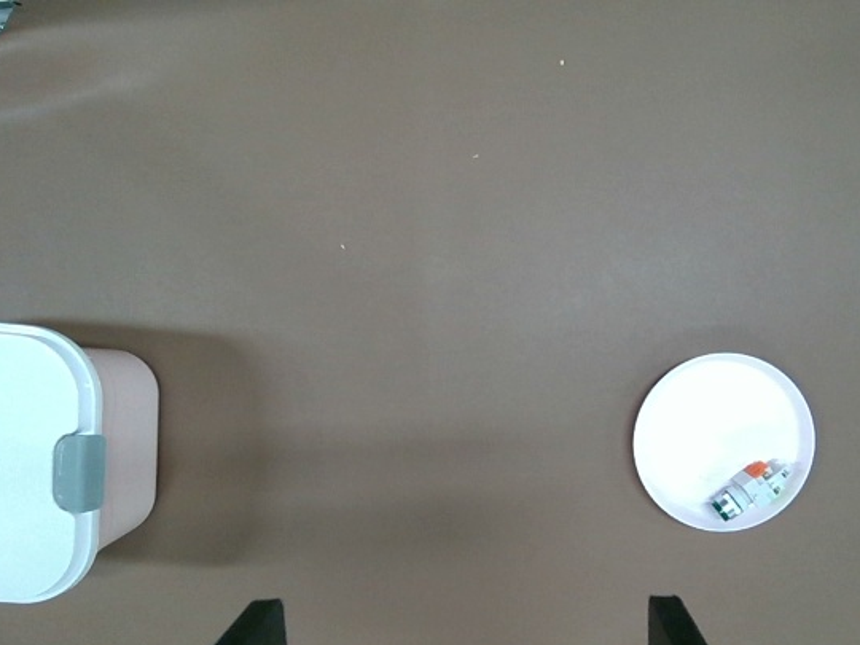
What's the 3D distance the box at (37, 462) to the white plate at (696, 422)? Approximately 0.603 m.
